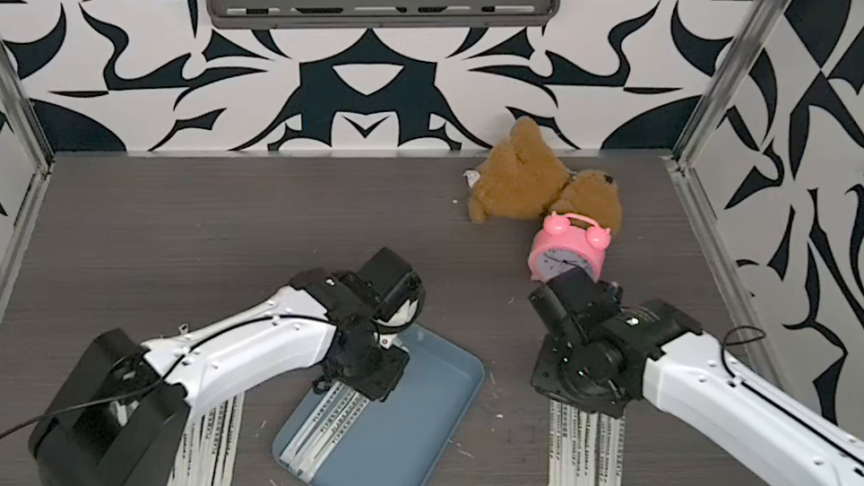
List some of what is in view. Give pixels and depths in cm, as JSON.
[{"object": "brown teddy bear", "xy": [523, 177], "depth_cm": 107.6}]
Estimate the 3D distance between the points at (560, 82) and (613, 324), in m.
0.661
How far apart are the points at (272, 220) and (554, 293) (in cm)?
55.6
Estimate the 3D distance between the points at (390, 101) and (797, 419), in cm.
81.4
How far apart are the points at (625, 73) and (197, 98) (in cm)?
73.2
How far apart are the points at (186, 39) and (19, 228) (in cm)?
45.1
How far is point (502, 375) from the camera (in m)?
0.965
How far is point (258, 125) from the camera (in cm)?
123.5
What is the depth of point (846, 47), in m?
0.900
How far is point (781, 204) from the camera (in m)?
1.009
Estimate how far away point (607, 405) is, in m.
0.747
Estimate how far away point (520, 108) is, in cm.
121.2
